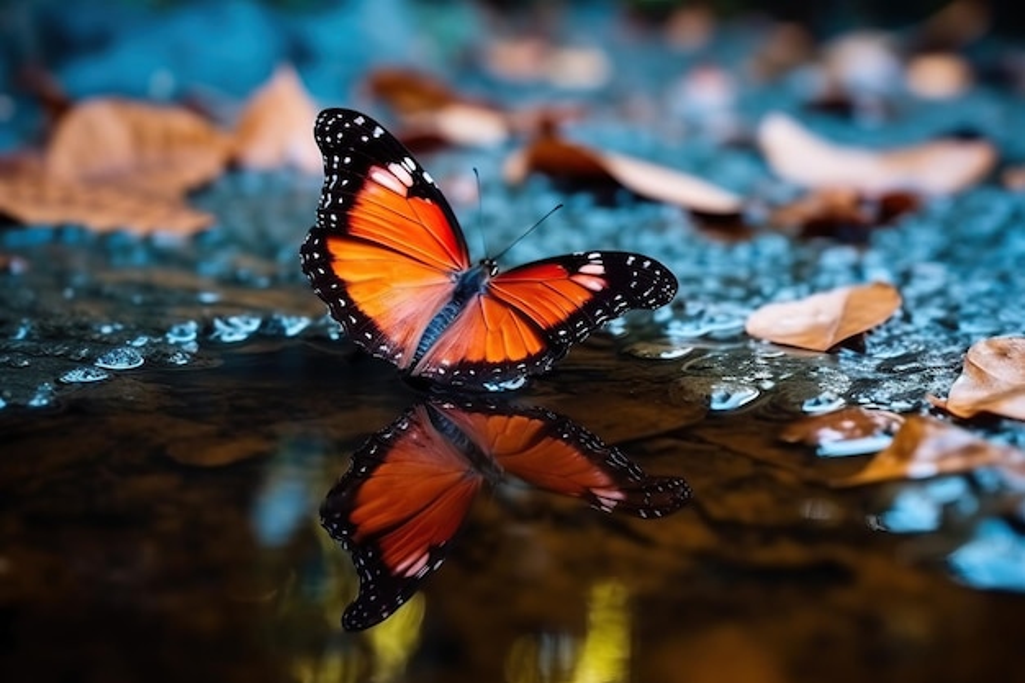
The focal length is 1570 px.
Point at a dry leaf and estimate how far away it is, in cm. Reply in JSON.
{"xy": [619, 174], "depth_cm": 44.1}
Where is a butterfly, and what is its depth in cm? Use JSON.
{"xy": [437, 279], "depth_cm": 31.1}
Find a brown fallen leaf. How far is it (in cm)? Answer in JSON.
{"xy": [873, 164], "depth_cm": 48.1}
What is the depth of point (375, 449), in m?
0.262
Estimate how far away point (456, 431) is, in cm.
27.0
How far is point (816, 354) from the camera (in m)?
0.303
